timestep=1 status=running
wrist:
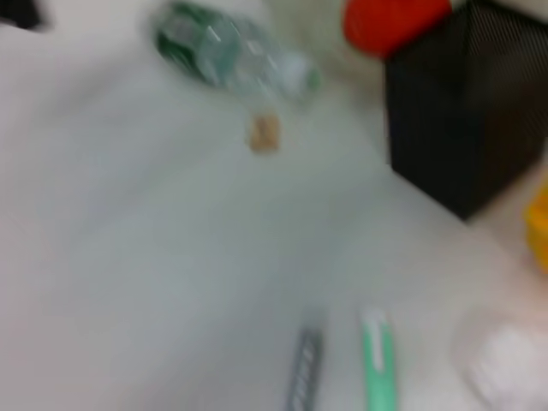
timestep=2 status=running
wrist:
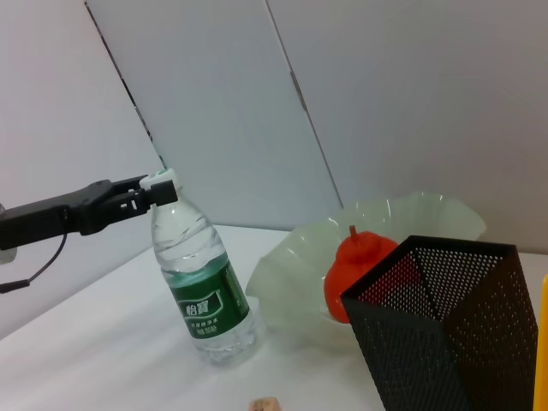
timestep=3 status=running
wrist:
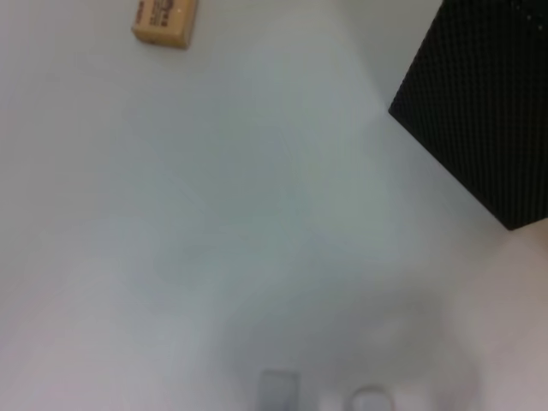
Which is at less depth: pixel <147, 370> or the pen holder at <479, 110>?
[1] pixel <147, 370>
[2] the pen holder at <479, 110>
[2] the pen holder at <479, 110>
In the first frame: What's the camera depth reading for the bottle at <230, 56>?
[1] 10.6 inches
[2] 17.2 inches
[2] 17.2 inches
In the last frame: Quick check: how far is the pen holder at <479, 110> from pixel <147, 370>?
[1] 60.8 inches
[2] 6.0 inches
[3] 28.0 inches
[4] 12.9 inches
[2] 6.0 inches
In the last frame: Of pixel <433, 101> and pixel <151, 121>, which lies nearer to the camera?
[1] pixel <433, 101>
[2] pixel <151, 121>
[1] pixel <433, 101>
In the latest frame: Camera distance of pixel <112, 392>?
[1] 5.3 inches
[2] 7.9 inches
[2] 7.9 inches
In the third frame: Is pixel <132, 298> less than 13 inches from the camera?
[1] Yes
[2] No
[1] Yes
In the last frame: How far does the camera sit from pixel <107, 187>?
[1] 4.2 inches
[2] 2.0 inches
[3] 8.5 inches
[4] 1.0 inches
[3] 8.5 inches
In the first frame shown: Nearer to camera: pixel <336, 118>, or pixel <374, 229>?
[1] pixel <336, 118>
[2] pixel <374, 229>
[2] pixel <374, 229>
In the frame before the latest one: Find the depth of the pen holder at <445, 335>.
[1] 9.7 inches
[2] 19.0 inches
[1] 9.7 inches
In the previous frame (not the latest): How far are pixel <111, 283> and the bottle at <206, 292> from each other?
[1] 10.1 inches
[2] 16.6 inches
[2] 16.6 inches
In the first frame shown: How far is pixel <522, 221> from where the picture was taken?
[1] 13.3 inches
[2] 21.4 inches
[1] 13.3 inches
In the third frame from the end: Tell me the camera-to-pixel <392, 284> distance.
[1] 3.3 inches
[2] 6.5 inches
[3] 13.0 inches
[3] 13.0 inches
